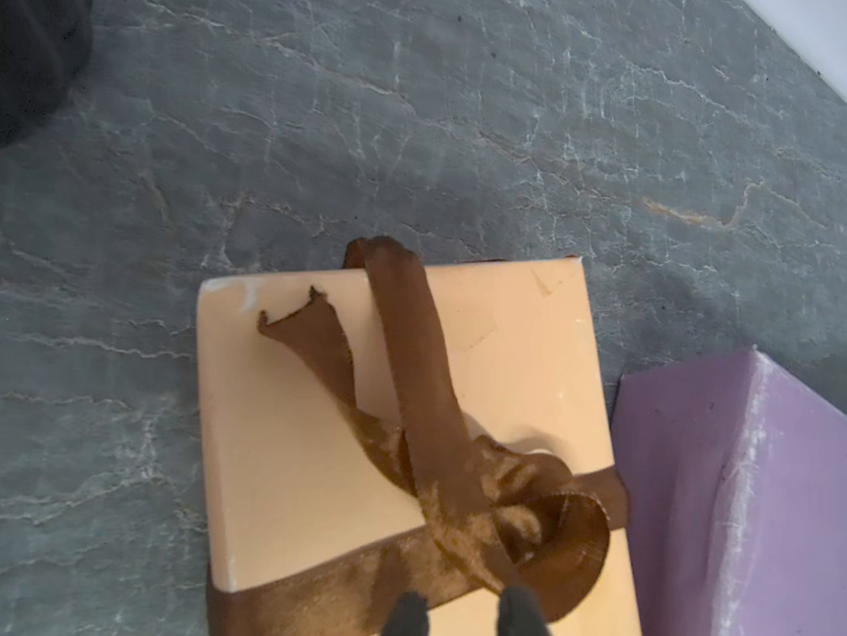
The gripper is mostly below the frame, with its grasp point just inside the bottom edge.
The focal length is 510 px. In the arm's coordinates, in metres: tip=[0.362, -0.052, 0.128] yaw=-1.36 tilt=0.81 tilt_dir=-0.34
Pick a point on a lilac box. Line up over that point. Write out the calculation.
Lilac box: at (777, 505)
Going straight down, the gripper lands at: (367, 566)
Error right in the picture ≈ 0.157 m
Error up in the picture ≈ 0.006 m
Picture right, in the arm's axes = (cos(yaw), sin(yaw)) = (cos(-1.36), sin(-1.36)) = (0.209, -0.978)
Picture up, in the arm's axes = (-sin(yaw), cos(yaw)) = (0.978, 0.209)
Move = error right * picture right + error up * picture up = 0.157 * (0.209, -0.978) + 0.006 * (0.978, 0.209) = (0.039, -0.152) m
Target = tip + move = (0.362, -0.052) + (0.039, -0.152) = (0.401, -0.204) m
Distance to move = sqrt(0.039^2 + (-0.152)^2) = 0.157 m
Lined up before moving (within 0.02 m)? 0.157 >= 0.02, so no
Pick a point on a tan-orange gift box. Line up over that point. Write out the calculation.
Tan-orange gift box: at (300, 499)
Going straight down, the gripper lands at: (367, 566)
Error right in the picture ≈ -0.018 m
Error up in the picture ≈ 0.016 m
Picture right, in the arm's axes = (cos(yaw), sin(yaw)) = (cos(-1.36), sin(-1.36)) = (0.209, -0.978)
Picture up, in the arm's axes = (-sin(yaw), cos(yaw)) = (0.978, 0.209)
Move = error right * picture right + error up * picture up = -0.018 * (0.209, -0.978) + 0.016 * (0.978, 0.209) = (0.012, 0.021) m
Target = tip + move = (0.362, -0.052) + (0.012, 0.021) = (0.374, -0.031) m
Distance to move = sqrt(0.012^2 + 0.021^2) = 0.024 m
Lined up before moving (within 0.02 m)? 0.024 >= 0.02, so no
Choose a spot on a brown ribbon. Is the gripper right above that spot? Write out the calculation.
Brown ribbon: at (518, 521)
Going straight down, the gripper lands at: (367, 566)
Error right in the picture ≈ 0.046 m
Error up in the picture ≈ 0.008 m
Picture right, in the arm's axes = (cos(yaw), sin(yaw)) = (cos(-1.36), sin(-1.36)) = (0.209, -0.978)
Picture up, in the arm's axes = (-sin(yaw), cos(yaw)) = (0.978, 0.209)
Move = error right * picture right + error up * picture up = 0.046 * (0.209, -0.978) + 0.008 * (0.978, 0.209) = (0.017, -0.043) m
Target = tip + move = (0.362, -0.052) + (0.017, -0.043) = (0.379, -0.095) m
Distance to move = sqrt(0.017^2 + (-0.043)^2) = 0.046 m
Lined up (within 0.02 m)? 0.046 >= 0.02, so no
